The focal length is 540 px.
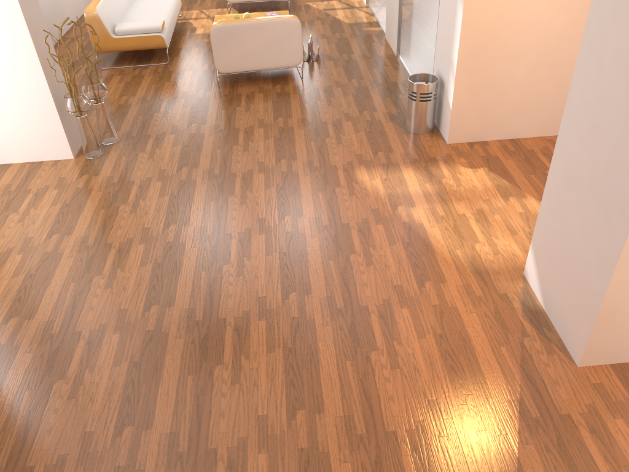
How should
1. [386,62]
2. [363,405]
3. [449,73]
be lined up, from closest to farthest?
[363,405]
[449,73]
[386,62]

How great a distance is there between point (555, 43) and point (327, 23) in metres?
3.95

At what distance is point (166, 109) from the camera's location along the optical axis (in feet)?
17.6

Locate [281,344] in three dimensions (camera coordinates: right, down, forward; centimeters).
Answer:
(-18, 57, 289)

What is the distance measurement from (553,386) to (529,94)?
102 inches

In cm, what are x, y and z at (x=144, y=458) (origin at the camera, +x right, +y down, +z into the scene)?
(-75, 98, 240)

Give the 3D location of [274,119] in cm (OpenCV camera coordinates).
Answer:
(-37, -108, 507)

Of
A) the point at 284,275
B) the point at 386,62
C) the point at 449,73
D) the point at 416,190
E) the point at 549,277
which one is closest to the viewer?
the point at 549,277

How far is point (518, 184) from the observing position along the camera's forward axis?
4009 millimetres

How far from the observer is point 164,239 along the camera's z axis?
366 cm

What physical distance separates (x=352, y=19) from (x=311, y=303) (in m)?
5.54

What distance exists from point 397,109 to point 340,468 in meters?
3.61

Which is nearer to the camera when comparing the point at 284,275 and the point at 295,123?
the point at 284,275

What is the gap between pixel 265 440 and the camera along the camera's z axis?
2439 mm

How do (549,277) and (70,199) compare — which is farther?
(70,199)

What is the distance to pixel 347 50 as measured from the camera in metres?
6.50

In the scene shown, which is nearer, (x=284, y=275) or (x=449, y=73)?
(x=284, y=275)

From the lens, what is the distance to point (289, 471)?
91.3 inches

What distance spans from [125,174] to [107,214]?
22.0 inches

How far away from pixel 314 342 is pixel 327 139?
2289 mm

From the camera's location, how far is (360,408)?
255 cm

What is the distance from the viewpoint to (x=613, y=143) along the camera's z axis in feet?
7.35

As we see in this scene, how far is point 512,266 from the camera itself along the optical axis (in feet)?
10.8
